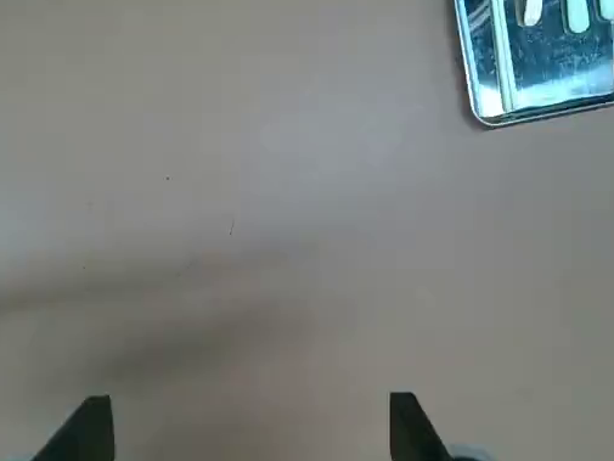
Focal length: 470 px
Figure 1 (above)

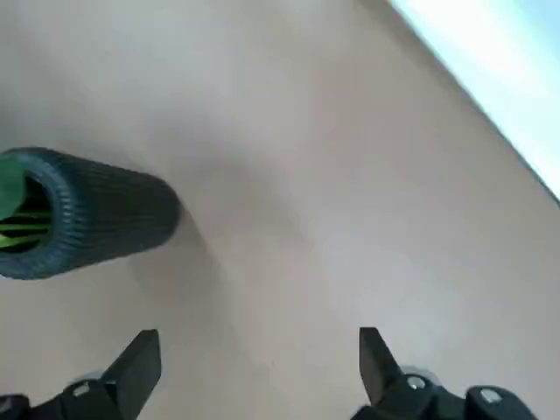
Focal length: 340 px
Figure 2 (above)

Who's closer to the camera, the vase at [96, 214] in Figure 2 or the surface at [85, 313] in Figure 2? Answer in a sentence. Of the vase at [96, 214] in Figure 2 and the surface at [85, 313] in Figure 2, the one in front from the camera's view is the vase at [96, 214] in Figure 2.
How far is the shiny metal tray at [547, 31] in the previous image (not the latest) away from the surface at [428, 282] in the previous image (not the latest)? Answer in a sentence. From the shiny metal tray at [547, 31] in the previous image (not the latest) to the surface at [428, 282] in the previous image (not the latest) it is 0.327 m.
